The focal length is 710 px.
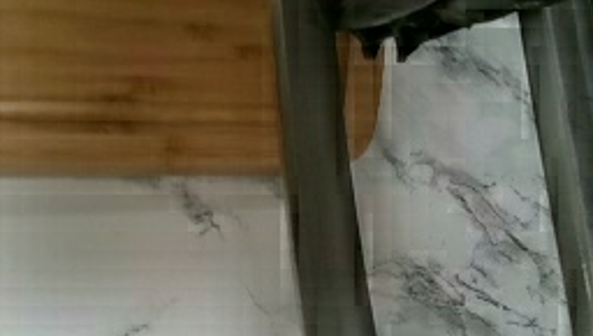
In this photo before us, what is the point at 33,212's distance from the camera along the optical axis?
255mm

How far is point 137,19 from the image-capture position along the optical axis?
264 mm

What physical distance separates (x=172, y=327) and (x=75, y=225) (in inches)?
2.04

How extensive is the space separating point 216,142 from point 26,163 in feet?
0.220

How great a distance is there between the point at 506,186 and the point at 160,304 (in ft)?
0.526

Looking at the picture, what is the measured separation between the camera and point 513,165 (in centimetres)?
32.5

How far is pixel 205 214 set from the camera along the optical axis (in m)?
0.275

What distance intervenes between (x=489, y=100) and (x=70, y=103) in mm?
186

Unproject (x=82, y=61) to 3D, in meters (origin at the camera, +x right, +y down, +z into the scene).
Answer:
(-0.077, -0.038, 0.254)

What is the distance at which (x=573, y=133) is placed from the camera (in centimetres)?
32.2

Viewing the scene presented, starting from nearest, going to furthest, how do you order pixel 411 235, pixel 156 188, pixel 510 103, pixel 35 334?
pixel 35 334, pixel 156 188, pixel 411 235, pixel 510 103

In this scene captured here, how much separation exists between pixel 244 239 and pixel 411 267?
0.236ft

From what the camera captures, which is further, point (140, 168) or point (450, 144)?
point (450, 144)

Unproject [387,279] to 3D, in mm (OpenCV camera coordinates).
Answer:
(37, 45, 294)

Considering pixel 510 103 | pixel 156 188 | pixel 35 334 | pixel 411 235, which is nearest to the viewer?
pixel 35 334

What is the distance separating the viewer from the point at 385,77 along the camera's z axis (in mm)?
316

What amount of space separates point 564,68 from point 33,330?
247mm

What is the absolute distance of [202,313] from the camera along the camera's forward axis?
0.267m

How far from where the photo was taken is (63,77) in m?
0.250

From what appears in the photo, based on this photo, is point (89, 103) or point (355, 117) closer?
point (89, 103)

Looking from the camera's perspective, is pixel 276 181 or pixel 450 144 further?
pixel 450 144

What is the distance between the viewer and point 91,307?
0.834 feet

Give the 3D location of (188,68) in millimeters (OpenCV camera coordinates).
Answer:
(-40, -37, 266)
